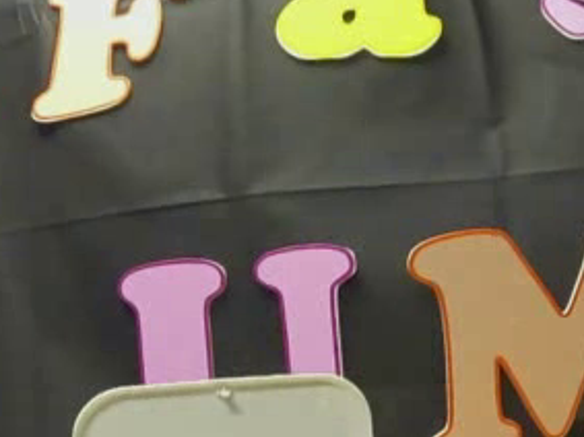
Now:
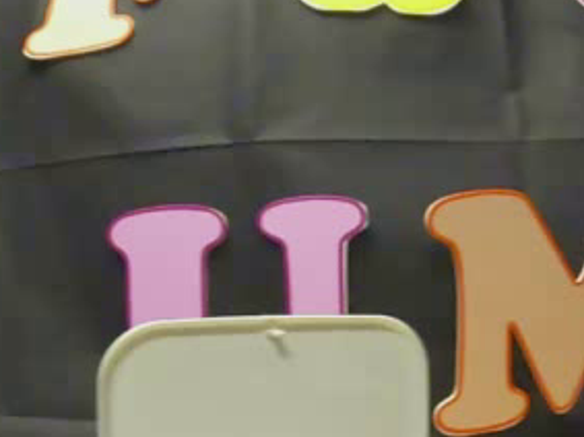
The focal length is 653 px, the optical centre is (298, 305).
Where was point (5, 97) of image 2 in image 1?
[17, 160]
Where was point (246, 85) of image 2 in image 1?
[237, 139]
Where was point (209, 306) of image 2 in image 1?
[210, 356]
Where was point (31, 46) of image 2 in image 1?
[38, 110]
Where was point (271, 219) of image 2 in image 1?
[266, 269]
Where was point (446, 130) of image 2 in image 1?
[430, 171]
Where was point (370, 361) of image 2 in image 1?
[318, 415]
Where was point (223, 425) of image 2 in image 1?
out of view
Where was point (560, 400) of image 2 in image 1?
[553, 429]
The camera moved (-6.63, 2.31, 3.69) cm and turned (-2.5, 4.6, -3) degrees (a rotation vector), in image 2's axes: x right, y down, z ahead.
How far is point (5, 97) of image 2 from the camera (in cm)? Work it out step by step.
Match in image 1: (17, 160)
Lens distortion: too large to triangulate
Estimated depth ≈ 81.4 cm
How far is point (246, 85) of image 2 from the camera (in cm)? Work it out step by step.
Match in image 1: (237, 139)
Lens distortion: too large to triangulate
Estimated depth ≈ 77.9 cm
